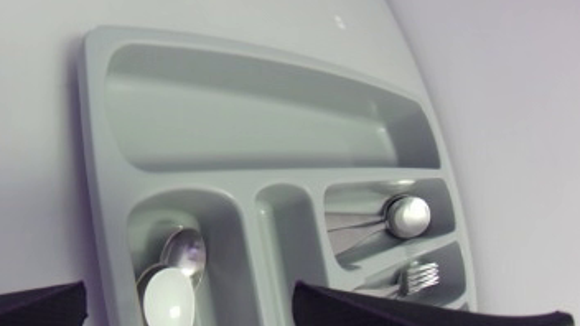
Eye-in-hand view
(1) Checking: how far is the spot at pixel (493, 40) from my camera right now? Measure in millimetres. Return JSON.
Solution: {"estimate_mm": 577}
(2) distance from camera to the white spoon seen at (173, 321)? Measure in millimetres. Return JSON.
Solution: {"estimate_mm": 160}
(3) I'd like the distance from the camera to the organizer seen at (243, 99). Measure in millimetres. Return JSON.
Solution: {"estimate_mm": 264}
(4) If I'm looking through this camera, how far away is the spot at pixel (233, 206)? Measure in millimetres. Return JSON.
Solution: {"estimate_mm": 179}
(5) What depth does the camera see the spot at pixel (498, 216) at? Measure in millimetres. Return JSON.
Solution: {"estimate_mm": 578}
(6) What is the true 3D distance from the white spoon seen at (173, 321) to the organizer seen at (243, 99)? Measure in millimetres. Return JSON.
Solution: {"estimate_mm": 160}
